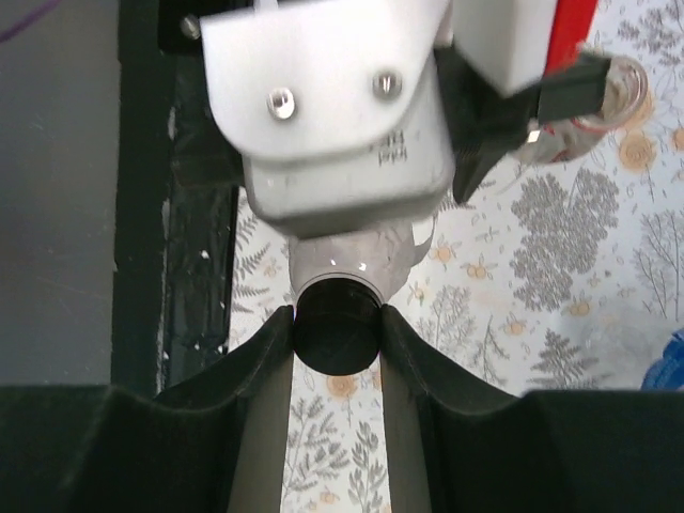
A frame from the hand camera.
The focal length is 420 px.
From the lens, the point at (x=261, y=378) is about 0.085 m away.
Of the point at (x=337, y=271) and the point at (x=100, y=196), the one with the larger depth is the point at (x=100, y=196).
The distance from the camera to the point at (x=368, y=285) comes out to 0.148 m.
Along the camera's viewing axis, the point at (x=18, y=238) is 0.433 m out.
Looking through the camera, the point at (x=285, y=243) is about 0.398 m away.
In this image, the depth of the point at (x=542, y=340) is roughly 0.380 m.
